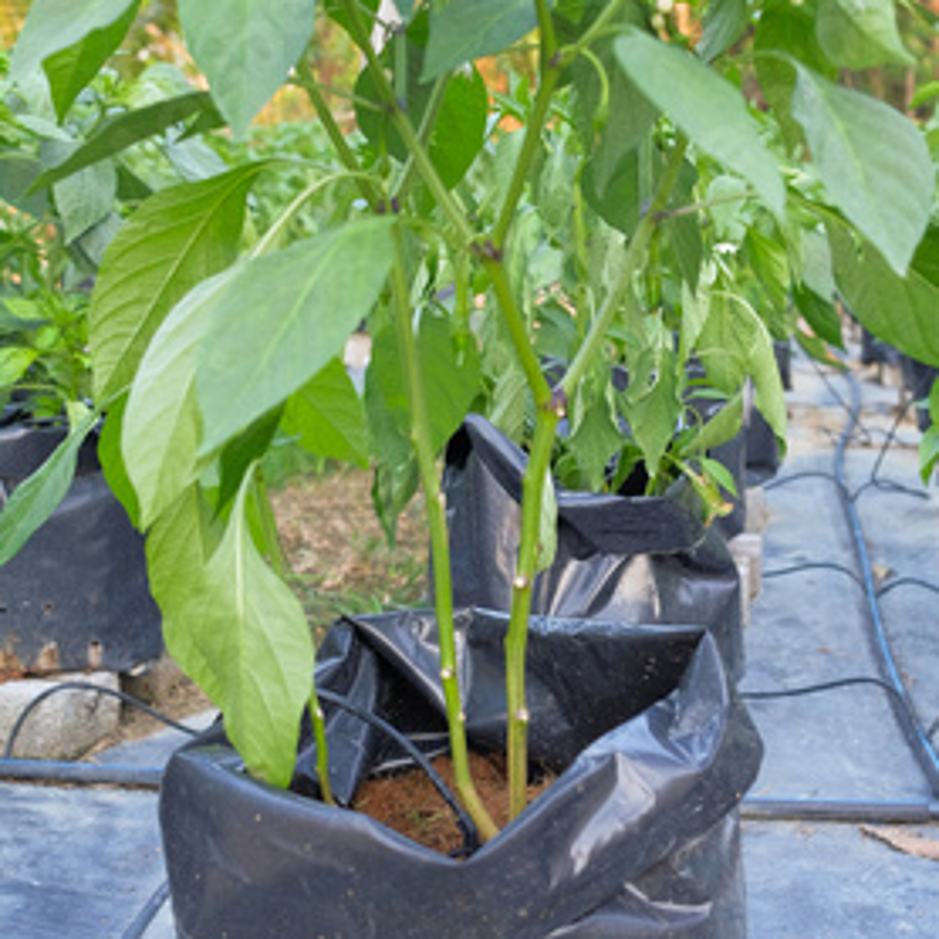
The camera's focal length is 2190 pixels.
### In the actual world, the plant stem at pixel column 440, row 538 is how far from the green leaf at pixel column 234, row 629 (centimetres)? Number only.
11.5

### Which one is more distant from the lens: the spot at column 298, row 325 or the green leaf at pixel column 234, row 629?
green leaf at pixel column 234, row 629

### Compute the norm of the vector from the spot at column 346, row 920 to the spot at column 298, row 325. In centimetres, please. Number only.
30.8

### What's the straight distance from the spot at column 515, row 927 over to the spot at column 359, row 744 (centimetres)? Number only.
19.1

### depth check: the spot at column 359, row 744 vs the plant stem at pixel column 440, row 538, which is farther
spot at column 359, row 744

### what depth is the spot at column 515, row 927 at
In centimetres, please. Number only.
93.6

